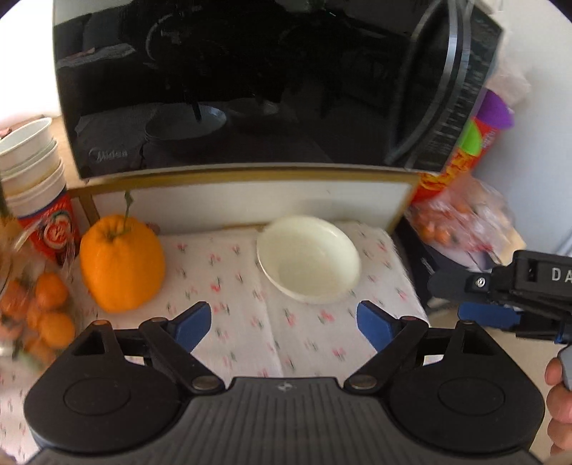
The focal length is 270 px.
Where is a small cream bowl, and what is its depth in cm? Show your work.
Location: (309, 264)
Edge pixels: (270, 222), (346, 295)
Size in pixels = √((346 - 270)² + (295 - 222)²) = 105 px
Real size ≈ 11.9 cm
Distance = focal length × real size / size in pixels = 270 × 11.9 / 105 = 30.6 cm
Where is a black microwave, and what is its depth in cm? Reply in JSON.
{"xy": [250, 89], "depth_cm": 20.1}
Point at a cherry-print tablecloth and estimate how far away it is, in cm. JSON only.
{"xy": [246, 322], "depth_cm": 27.1}
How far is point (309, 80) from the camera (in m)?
0.208
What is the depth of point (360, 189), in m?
0.381
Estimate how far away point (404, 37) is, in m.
0.189
